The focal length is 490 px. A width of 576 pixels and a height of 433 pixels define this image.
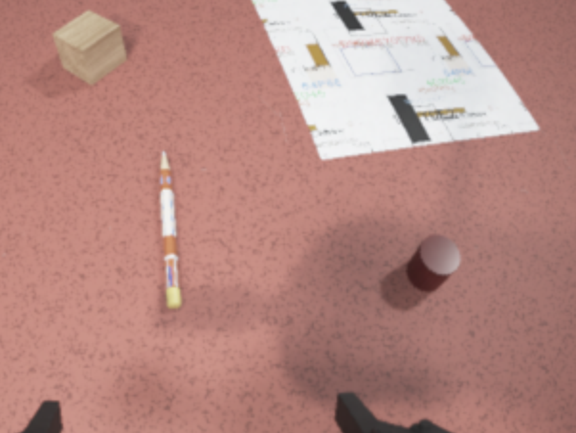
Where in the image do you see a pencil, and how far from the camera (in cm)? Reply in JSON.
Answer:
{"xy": [169, 236], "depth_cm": 29.0}

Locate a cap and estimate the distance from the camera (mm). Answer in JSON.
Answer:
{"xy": [433, 263], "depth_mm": 280}

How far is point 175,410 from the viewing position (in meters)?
0.24

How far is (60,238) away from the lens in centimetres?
28.8

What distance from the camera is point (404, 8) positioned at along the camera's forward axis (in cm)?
46.1

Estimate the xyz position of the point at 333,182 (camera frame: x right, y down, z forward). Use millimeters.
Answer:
(32, -23, 335)

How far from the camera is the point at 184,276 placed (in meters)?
0.29

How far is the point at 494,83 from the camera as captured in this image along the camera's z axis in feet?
1.36

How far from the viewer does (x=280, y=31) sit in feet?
1.37

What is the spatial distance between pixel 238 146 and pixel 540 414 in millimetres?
273

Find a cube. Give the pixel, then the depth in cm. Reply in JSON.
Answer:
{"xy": [90, 46], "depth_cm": 33.5}

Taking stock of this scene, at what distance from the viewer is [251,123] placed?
35.5 centimetres

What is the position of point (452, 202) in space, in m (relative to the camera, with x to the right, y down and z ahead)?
(0.119, -0.010, 0.338)

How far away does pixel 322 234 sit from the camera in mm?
312
